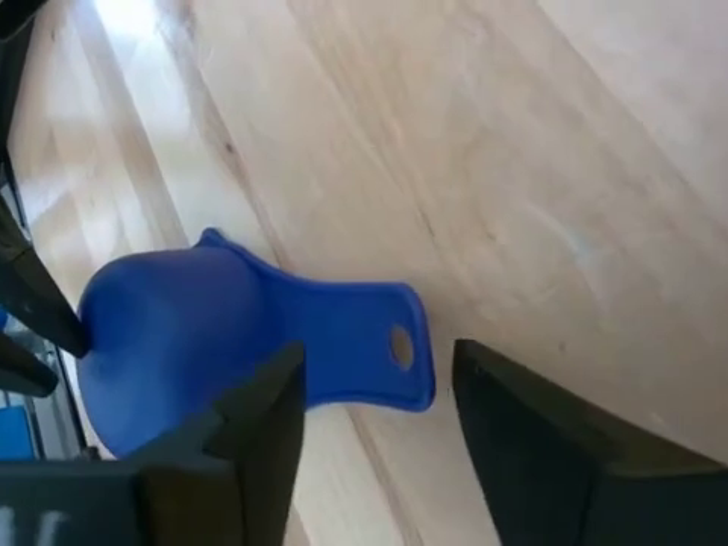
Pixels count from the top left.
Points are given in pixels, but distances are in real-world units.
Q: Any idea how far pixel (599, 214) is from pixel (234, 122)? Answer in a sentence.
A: The distance is about 12.1 centimetres.
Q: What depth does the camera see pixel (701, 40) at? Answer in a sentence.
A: The camera is 8.2 centimetres from pixel (701, 40).
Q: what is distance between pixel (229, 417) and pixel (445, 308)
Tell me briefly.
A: 6.3 centimetres
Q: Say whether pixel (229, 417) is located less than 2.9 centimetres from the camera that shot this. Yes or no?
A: no
